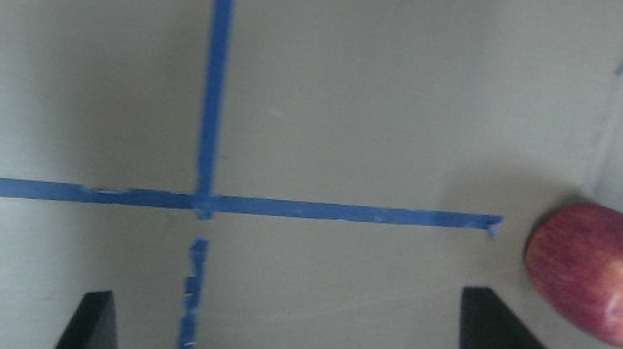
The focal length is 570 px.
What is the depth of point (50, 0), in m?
0.265
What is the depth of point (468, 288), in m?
0.357
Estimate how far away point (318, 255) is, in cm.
33.1
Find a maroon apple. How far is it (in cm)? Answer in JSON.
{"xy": [577, 249], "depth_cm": 32.2}
